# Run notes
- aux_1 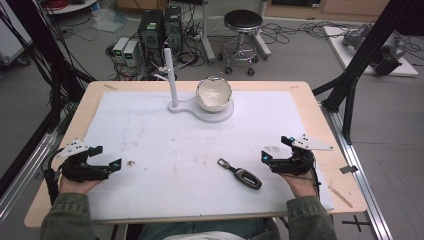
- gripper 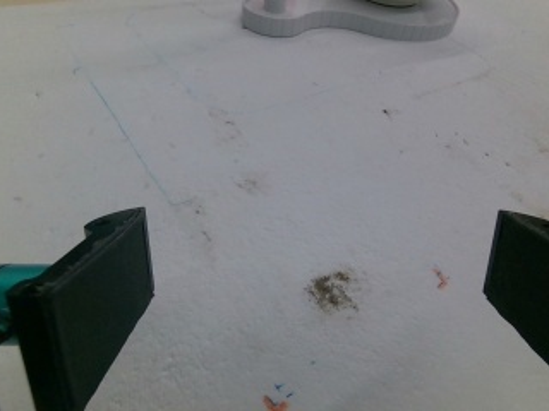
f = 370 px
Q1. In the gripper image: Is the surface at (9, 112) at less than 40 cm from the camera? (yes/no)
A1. yes

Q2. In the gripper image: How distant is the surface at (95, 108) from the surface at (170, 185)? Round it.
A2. about 9 cm

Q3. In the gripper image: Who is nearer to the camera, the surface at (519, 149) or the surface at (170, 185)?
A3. the surface at (170, 185)

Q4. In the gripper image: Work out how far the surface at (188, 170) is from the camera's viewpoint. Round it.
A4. about 21 cm

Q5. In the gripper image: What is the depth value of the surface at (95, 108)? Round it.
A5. about 24 cm

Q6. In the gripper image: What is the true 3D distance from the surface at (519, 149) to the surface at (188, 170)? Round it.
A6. about 24 cm

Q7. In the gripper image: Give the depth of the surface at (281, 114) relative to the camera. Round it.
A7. about 26 cm

